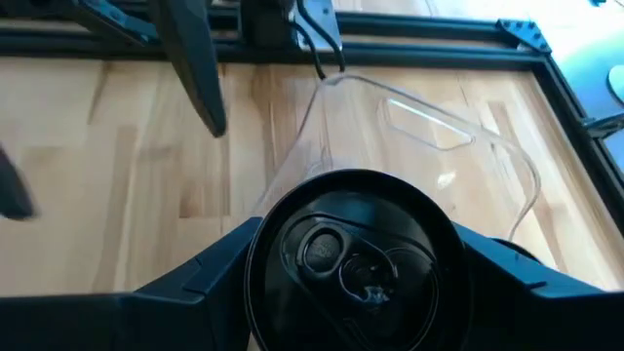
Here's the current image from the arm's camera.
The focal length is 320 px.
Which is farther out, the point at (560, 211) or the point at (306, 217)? point at (560, 211)
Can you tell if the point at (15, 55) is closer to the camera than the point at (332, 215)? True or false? False.
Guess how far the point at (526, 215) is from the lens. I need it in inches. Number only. 13.0
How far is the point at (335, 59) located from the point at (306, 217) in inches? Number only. 13.0
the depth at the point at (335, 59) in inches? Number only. 14.8
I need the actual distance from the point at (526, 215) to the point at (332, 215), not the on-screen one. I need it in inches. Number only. 13.0
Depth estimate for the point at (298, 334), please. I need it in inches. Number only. 2.8
